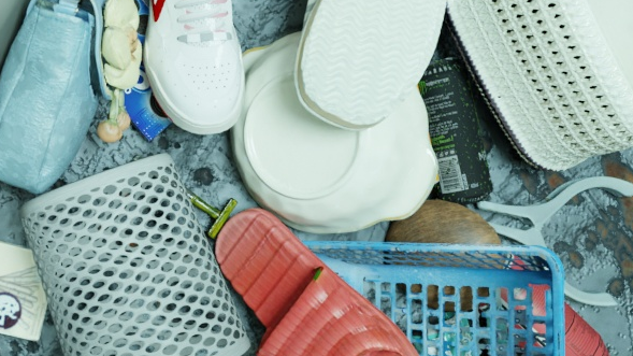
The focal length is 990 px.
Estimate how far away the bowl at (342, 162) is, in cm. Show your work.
Edge pixels: (231, 132), (429, 132)
True size across the line of sight ≈ 17.5 cm
Size in the image = 429 − 231 = 198 px
Distance = focal length × true size / size in the image = 990 × 17.5 / 198 = 87.5 cm
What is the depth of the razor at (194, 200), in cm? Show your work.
Edge pixels: (160, 166), (233, 213)
True size across the line of sight ≈ 8.2 cm
Size in the image = √((233 − 160)² + (213 − 166)²) = 87 px
Distance = focal length × true size / size in the image = 990 × 8.2 / 87 = 93.3 cm
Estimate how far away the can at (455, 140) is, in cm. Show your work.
Edge pixels: (447, 58), (465, 205)
True size across the line of sight ≈ 14.0 cm
Size in the image = √((465 − 447)² + (205 − 58)²) = 148 px
Distance = focal length × true size / size in the image = 990 × 14.0 / 148 = 93.6 cm
